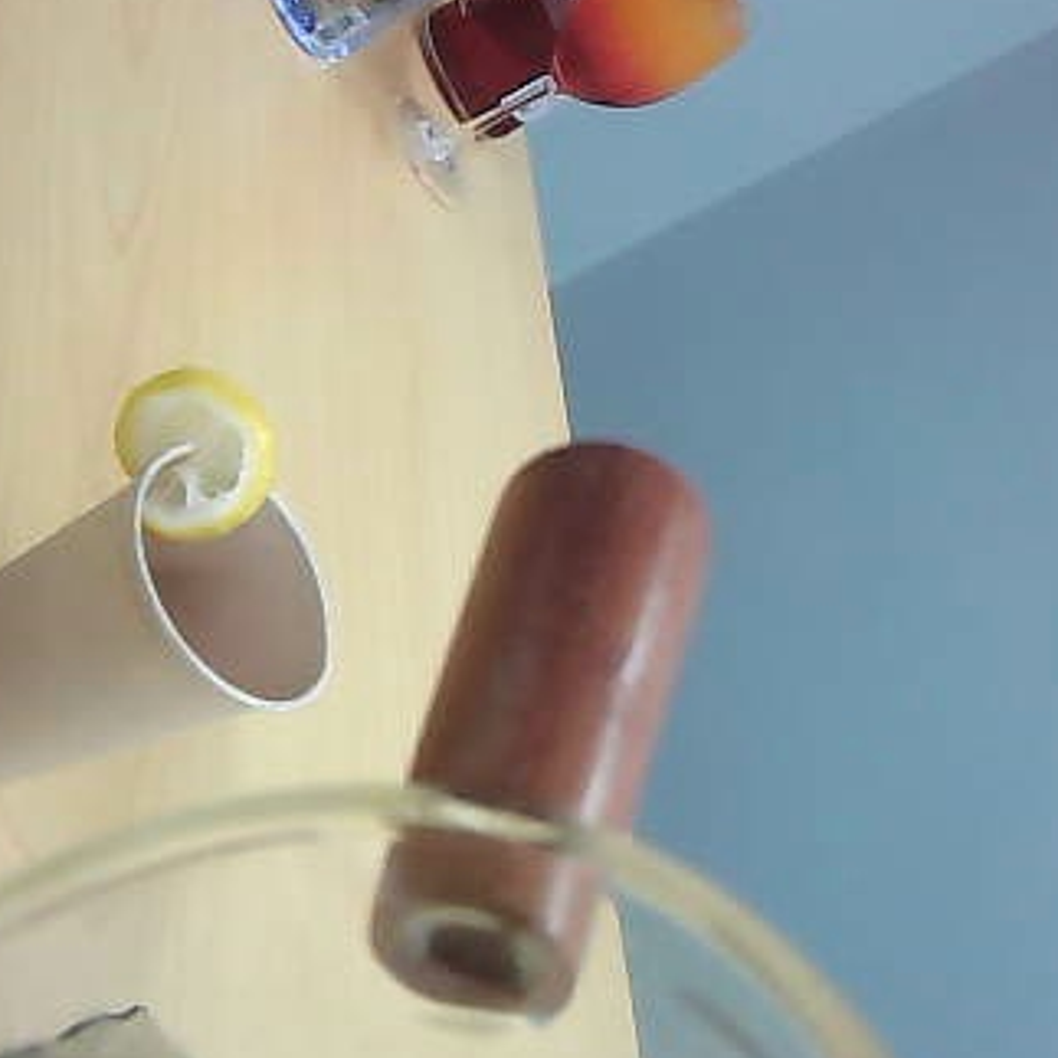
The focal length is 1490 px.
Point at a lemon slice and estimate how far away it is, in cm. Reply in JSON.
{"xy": [211, 489], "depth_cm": 38.7}
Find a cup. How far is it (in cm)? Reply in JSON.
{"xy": [109, 640], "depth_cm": 35.6}
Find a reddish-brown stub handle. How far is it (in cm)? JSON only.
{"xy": [551, 696], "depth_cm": 10.3}
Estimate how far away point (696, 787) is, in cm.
209.7
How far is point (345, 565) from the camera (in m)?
0.624
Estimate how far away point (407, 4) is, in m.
0.777
